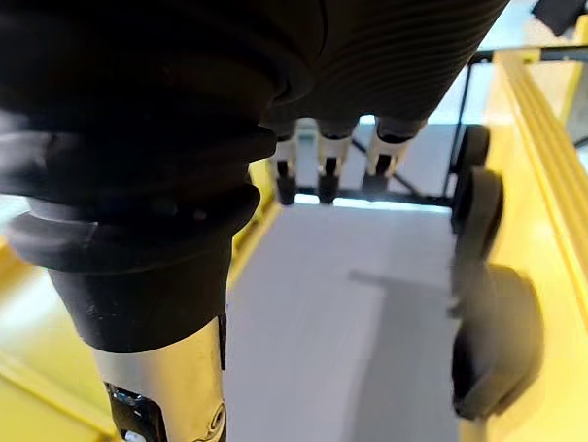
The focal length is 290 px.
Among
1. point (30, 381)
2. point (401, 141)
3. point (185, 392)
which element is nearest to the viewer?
point (185, 392)

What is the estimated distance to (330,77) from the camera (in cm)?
8.4

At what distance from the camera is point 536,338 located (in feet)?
0.971

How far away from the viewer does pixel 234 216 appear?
0.064 m

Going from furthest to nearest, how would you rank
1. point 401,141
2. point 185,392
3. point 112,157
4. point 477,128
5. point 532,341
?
point 477,128 > point 532,341 > point 401,141 > point 185,392 > point 112,157

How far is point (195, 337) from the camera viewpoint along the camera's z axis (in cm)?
7.0

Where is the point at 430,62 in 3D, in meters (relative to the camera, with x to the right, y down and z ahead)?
(0.035, -0.040, 0.077)

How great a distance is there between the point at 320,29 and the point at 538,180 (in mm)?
436

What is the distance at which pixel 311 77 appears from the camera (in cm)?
7.2

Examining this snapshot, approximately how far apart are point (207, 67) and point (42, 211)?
1.57 inches

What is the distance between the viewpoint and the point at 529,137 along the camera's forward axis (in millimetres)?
444

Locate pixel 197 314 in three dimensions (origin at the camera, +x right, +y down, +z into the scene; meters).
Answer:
(-0.022, 0.022, 0.068)

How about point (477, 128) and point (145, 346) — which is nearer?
point (145, 346)

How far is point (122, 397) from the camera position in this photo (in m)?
0.070

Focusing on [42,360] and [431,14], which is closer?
[431,14]

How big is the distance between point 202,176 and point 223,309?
37 mm

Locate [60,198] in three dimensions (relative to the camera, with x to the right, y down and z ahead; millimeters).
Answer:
(-40, -4, 50)

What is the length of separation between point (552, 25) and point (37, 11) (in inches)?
59.01

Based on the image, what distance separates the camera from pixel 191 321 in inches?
2.66

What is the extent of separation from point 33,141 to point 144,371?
53mm

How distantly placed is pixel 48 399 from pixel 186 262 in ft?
1.892

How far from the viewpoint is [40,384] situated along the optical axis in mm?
425

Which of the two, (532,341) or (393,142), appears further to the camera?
(532,341)
